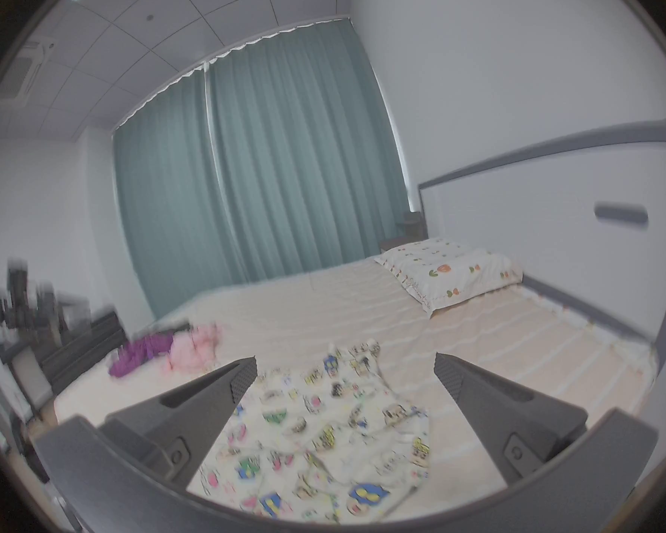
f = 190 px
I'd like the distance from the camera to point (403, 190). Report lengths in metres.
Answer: 1.640
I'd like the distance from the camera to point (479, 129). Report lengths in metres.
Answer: 0.594
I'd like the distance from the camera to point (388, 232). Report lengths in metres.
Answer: 1.748
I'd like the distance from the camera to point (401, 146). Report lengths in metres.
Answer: 1.472
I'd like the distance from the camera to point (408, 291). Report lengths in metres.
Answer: 0.710
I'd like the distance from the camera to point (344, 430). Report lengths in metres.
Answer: 0.276
